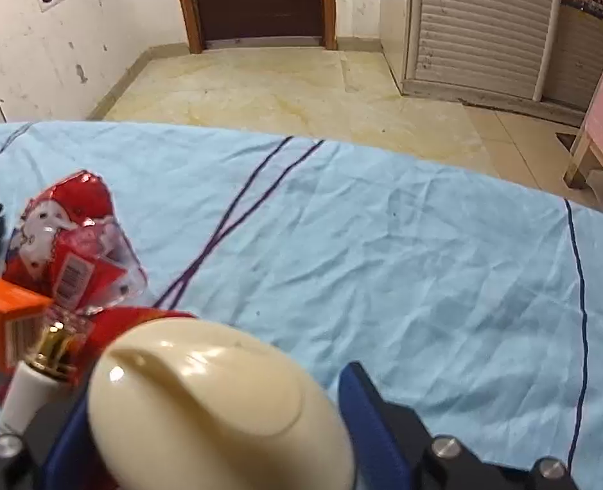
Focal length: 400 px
Input: Say which is nearer to the lens: the spot at pixel (320, 51) or the spot at pixel (64, 327).
Output: the spot at pixel (64, 327)
Input: Please give distance of the spot at pixel (411, 189) from the spot at pixel (320, 51). Answer in inches.
Output: approximately 90.3 inches
Input: Depth-wise, which is further back, the spot at pixel (258, 305) or the spot at pixel (379, 140)?
Output: the spot at pixel (379, 140)
Input: what is distance of the spot at pixel (252, 456) to the camera
Answer in inches.
Output: approximately 3.0 inches
Input: Camera distance of the spot at pixel (411, 189), in inches?
Output: approximately 7.1 inches
